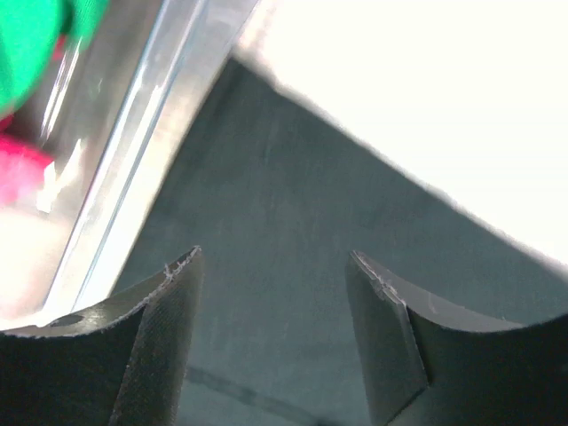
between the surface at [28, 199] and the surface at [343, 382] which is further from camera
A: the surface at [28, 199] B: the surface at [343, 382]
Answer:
B
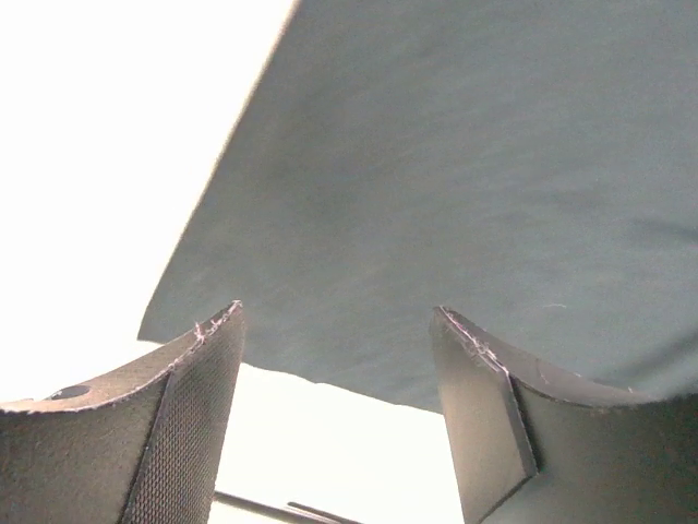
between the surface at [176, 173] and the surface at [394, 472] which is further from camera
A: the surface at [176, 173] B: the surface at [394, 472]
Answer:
B
